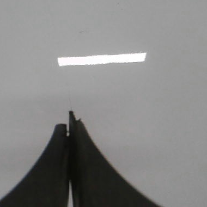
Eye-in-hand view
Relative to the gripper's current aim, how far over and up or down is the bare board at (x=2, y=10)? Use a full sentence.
Relative to where the gripper currently aims, the bare board at (x=2, y=10) lies 8.2 cm to the left and 2.3 cm up.
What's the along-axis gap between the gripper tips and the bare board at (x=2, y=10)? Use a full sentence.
The approach-axis offset between the TCP and the bare board at (x=2, y=10) is 23.6 cm.
